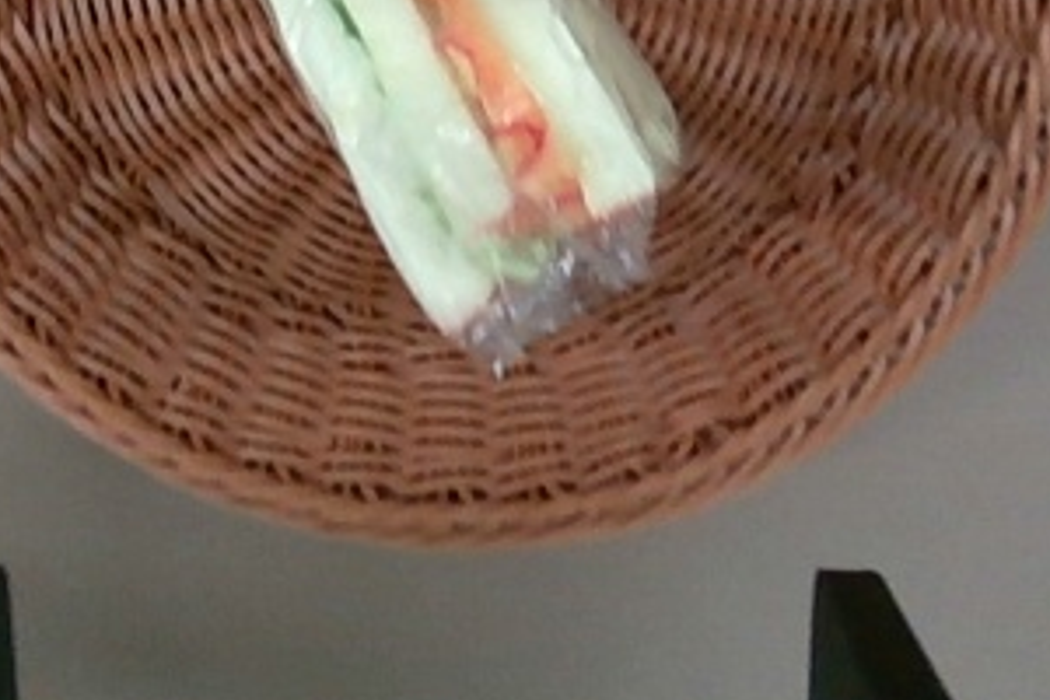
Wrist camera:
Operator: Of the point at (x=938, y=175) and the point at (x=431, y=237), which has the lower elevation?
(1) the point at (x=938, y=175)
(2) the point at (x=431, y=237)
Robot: 1
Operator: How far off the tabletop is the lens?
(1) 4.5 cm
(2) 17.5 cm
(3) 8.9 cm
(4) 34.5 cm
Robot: 4
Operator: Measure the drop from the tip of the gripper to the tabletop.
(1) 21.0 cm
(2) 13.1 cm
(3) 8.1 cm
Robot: 1
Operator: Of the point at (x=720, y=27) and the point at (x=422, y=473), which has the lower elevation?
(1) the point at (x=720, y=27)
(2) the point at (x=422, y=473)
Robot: 1
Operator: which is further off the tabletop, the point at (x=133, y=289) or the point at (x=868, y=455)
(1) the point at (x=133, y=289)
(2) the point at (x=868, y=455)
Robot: 1
